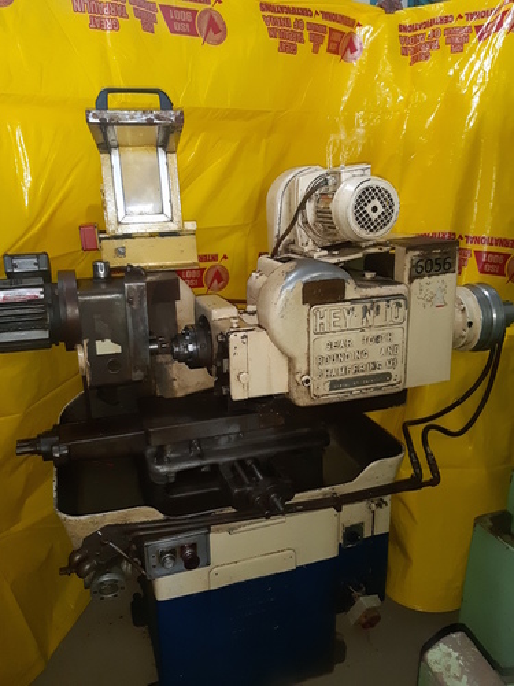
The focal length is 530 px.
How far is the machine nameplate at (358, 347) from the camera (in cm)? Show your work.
Edge pixels: (358, 300), (358, 397)
Real size ≈ 28.3 cm
Size in pixels = 397 - 300 = 97 px
Depth = focal length * real size / size in pixels = 530 * 28.3 / 97 = 154.6 cm
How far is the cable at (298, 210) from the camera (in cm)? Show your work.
Edge pixels: (326, 174), (270, 252)
Real size ≈ 29.5 cm
Size in pixels = sqrt((326 - 270)^2 + (252 - 174)^2) = 96 px
Depth = focal length * real size / size in pixels = 530 * 29.5 / 96 = 162.9 cm
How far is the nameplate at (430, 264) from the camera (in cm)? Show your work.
Edge pixels: (409, 268), (456, 263)
Real size ≈ 13.9 cm
Size in pixels = sqrt((456 - 409)^2 + (268 - 263)^2) = 47 px
Depth = focal length * real size / size in pixels = 530 * 13.9 / 47 = 156.7 cm
